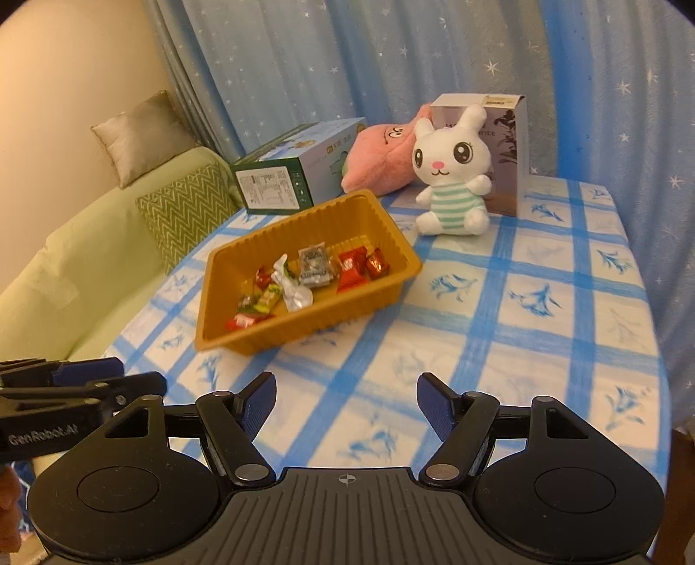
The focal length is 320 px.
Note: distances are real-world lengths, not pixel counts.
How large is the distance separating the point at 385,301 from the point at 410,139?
12.01 inches

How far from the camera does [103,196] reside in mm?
1139

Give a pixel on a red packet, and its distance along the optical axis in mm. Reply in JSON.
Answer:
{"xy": [351, 267], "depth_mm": 419}

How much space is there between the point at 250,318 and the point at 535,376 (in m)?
0.332

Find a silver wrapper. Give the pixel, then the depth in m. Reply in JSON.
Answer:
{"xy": [293, 287], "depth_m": 0.433}

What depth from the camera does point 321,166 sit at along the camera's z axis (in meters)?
0.587

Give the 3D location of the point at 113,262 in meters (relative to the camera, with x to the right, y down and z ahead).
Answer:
(-1.021, -0.166, 1.147)

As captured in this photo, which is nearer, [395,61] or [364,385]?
[364,385]

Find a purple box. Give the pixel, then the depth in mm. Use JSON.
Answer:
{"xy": [506, 144], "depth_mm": 393}

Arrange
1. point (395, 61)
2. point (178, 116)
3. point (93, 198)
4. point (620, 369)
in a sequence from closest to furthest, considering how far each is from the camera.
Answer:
point (620, 369) < point (395, 61) < point (93, 198) < point (178, 116)

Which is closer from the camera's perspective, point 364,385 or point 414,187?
point 364,385

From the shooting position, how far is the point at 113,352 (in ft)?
1.574

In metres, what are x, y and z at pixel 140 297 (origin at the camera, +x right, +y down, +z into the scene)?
(-0.950, -0.017, 1.281)

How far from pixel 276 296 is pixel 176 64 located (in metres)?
1.471

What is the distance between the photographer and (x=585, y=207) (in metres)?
0.444

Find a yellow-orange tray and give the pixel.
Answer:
(261, 341)

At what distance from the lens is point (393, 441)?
0.279 metres

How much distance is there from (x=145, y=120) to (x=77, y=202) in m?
0.513

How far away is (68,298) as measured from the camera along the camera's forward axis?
1.026 metres

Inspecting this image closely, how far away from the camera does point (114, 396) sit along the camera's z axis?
13.2 cm

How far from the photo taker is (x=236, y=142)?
133.6cm
